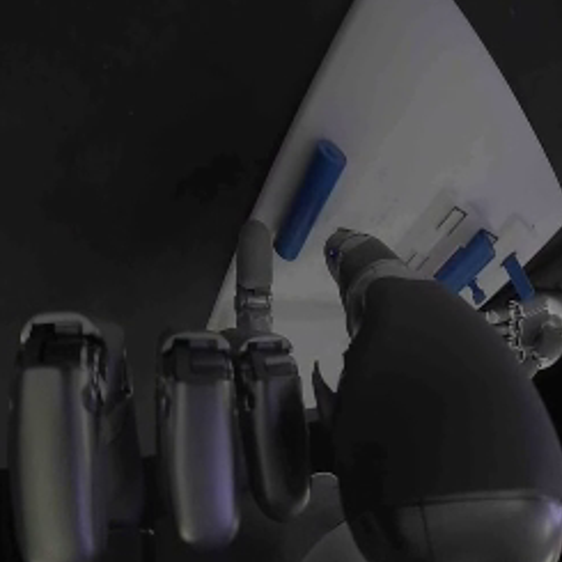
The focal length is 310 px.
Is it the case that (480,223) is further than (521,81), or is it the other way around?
(480,223)

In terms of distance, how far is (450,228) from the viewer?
0.187 m

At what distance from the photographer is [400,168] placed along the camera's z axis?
0.154 m

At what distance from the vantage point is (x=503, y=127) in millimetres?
152

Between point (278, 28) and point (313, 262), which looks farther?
point (313, 262)

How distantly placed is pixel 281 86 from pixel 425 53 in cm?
6.5

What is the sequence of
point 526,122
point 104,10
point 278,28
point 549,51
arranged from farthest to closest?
point 526,122
point 549,51
point 278,28
point 104,10

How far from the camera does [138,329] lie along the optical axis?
18.3cm

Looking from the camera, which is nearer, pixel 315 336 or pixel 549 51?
pixel 549 51

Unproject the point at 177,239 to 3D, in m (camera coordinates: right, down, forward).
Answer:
(-0.050, -0.016, 0.146)

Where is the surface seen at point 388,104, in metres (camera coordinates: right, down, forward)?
(0.047, -0.064, 0.125)

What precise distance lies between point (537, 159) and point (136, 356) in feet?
1.070

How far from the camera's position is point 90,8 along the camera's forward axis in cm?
7.2

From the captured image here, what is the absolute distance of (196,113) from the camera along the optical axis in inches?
4.28

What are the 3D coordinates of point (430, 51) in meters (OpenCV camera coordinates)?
(0.063, -0.081, 0.111)

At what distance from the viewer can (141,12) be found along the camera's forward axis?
7.9cm

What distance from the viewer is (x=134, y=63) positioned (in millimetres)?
89

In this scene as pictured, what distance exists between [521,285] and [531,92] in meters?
0.180

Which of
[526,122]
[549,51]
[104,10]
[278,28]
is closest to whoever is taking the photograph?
[104,10]

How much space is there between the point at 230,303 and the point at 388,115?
0.410 feet

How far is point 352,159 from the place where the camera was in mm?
141

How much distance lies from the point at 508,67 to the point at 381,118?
0.271 ft

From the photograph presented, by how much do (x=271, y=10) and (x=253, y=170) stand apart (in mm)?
56
